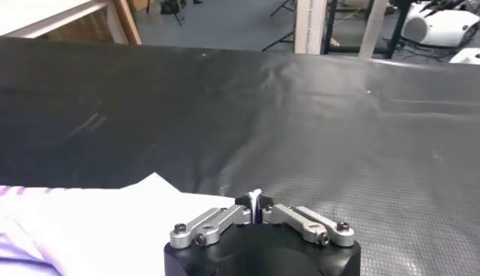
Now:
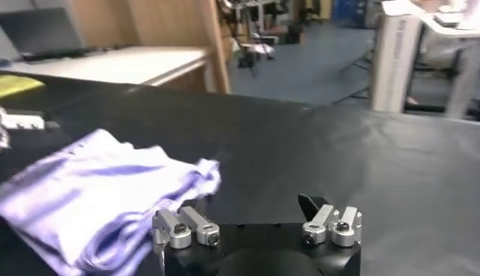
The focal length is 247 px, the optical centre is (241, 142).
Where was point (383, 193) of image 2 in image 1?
[273, 144]
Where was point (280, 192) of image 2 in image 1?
[161, 157]
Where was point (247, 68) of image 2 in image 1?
[172, 14]
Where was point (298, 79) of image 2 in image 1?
[227, 24]
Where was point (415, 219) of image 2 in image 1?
[299, 168]
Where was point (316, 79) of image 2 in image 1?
[245, 24]
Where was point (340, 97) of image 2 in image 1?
[270, 43]
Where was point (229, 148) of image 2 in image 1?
[109, 110]
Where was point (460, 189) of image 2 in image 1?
[345, 129]
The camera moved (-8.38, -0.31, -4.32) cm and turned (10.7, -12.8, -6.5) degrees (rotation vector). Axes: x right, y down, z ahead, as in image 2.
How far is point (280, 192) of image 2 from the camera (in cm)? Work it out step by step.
Same point in image 1: (161, 157)
Lens distortion: small
Without the rotation = (161, 157) rotated by (-10.7, 12.8, 6.5) degrees = (214, 197)
Shift in x = 214 - 280 = -66 px
Pixels from centre = 214 - 241 = -27 px
Depth = (focal length × move right - pixels from centre × move ahead) / shift = (247 × (-8.38) - (-27) × (-4.32)) / (-66) = (-2069.86 - 116.64) / (-66) = -2186.5 / (-66) = 33.1 cm
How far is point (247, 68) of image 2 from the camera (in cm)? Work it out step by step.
Same point in image 1: (172, 14)
Lens distortion: small
Without the rotation = (172, 14) rotated by (-10.7, 12.8, 6.5) degrees = (243, 68)
Shift in x = 243 - 247 = -4 px, too small to triangulate
Depth ≈ 366.2 cm
